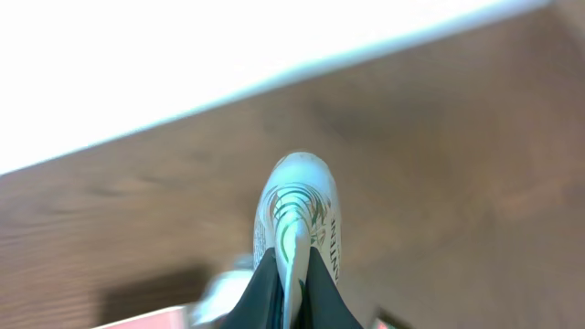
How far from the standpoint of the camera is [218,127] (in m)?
0.57

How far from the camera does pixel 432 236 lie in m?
0.43

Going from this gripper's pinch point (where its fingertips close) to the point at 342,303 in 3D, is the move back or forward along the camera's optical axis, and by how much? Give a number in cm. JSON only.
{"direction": "back", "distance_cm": 3.1}

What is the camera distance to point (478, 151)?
0.47 m

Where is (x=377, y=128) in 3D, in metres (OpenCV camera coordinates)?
(0.150, -0.060, 0.512)

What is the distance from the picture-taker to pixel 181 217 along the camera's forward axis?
509mm

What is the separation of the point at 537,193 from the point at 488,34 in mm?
306

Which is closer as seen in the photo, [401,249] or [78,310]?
[401,249]

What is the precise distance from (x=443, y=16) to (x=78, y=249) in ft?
2.53

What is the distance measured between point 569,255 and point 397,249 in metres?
0.22

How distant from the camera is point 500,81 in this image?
1.665 ft

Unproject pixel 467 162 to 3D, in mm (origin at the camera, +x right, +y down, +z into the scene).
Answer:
(280, -2, 465)

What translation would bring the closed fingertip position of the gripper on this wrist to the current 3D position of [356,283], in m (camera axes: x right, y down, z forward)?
(0.095, 0.138, 0.330)

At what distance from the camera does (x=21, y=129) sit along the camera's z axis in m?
0.50

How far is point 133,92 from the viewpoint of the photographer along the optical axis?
49.3cm

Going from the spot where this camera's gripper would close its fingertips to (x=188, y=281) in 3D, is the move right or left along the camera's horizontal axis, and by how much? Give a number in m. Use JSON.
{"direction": "left", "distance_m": 0.159}

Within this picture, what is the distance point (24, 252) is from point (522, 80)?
3.044 ft

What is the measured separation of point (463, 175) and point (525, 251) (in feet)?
0.42

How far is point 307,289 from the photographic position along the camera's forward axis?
0.220ft

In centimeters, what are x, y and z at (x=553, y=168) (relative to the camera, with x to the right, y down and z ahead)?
(39.6, 0.8, 44.1)

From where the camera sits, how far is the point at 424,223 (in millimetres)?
441

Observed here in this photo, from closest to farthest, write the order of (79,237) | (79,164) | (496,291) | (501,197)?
(496,291), (501,197), (79,237), (79,164)

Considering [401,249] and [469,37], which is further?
[469,37]

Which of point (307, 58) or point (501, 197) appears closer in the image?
point (501, 197)

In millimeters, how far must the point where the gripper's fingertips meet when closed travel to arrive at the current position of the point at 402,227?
393

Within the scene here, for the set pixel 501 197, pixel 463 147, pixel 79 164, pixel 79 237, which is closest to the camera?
pixel 501 197

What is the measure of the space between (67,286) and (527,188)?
29.50 inches
